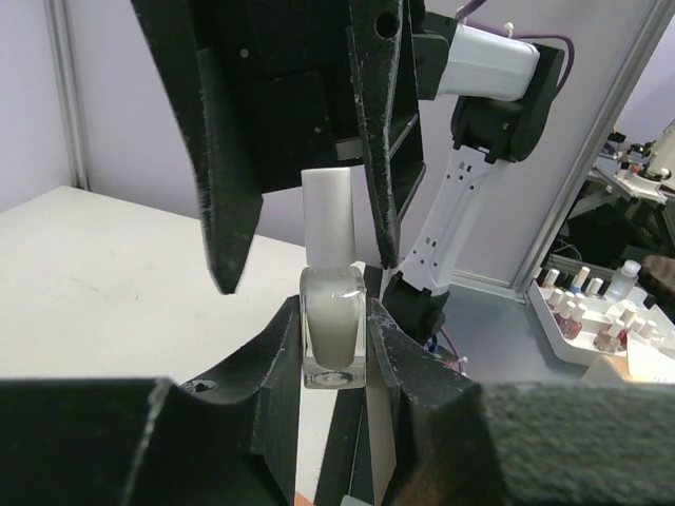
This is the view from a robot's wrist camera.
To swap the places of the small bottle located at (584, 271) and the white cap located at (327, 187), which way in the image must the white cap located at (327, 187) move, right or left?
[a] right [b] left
a

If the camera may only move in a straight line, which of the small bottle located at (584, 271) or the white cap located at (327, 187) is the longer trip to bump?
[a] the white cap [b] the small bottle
b

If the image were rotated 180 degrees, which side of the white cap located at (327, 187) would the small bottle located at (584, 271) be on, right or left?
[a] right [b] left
b

